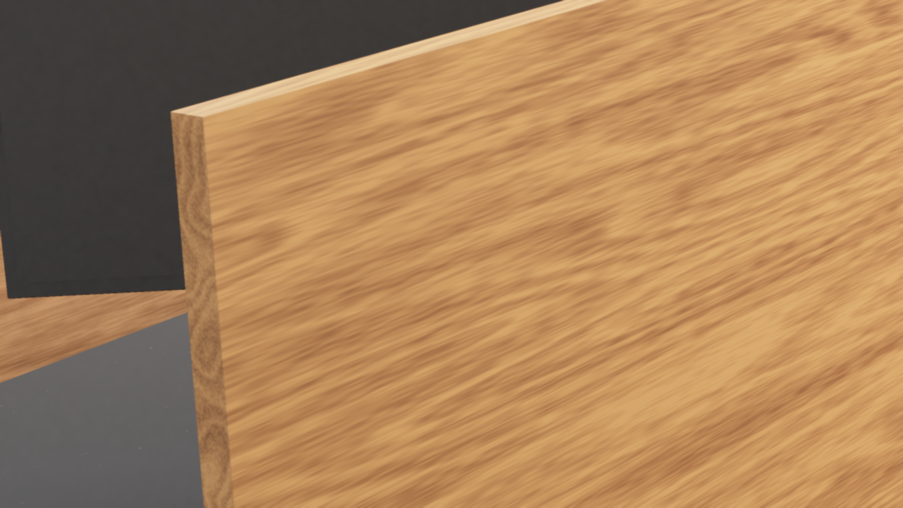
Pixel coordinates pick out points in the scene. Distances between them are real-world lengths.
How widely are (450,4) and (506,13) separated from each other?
39 millimetres

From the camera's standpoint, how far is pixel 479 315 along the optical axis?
1.11 m

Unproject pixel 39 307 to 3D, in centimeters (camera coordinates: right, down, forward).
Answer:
(-42.2, 5.5, 225.4)

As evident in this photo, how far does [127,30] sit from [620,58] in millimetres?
460

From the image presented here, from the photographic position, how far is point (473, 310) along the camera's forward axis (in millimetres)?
1105

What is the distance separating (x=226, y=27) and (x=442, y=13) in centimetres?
14.9

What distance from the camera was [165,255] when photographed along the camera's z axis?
1.55m

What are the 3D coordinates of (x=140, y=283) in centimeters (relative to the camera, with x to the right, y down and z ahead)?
(-22.1, 2.1, 155.8)

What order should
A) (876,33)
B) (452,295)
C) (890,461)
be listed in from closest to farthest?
1. (452,295)
2. (876,33)
3. (890,461)

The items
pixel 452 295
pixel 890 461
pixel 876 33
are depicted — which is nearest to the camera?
pixel 452 295

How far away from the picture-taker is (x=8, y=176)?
5.026ft

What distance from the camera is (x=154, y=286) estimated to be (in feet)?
5.12

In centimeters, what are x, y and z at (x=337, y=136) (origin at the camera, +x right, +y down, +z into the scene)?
(-5.2, -5.4, 100.5)

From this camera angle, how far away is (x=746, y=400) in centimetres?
132.9

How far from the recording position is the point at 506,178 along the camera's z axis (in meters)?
1.11

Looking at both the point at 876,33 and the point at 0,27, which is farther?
the point at 0,27

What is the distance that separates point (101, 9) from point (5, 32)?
6.8cm

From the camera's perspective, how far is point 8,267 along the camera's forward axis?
155.2 cm

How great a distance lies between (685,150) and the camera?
1234 millimetres

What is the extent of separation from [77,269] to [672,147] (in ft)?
1.69

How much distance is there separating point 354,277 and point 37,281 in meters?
0.58

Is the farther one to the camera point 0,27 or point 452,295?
point 0,27
